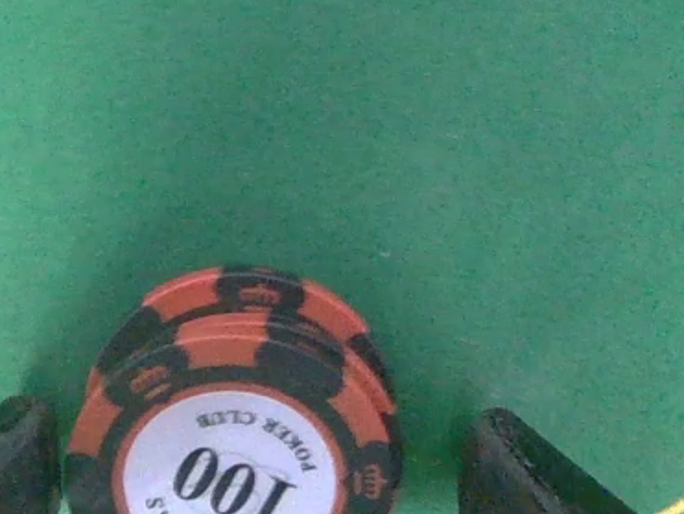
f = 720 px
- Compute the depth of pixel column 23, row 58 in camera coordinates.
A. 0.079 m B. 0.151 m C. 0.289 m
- A
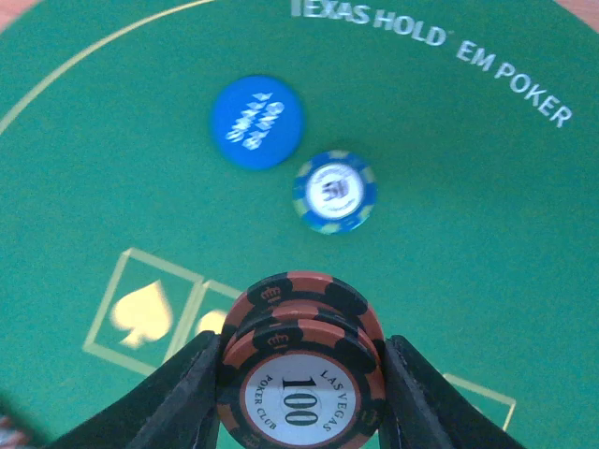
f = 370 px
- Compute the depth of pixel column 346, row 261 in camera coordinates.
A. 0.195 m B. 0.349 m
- A
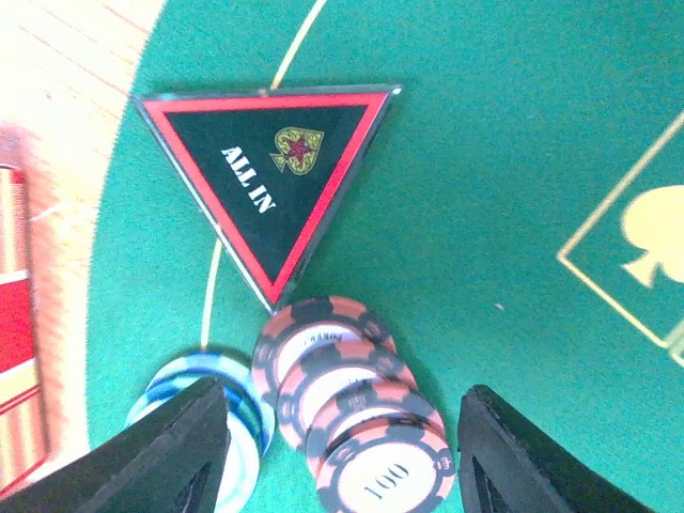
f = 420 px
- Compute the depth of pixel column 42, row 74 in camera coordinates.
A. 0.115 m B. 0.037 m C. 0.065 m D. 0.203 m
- A
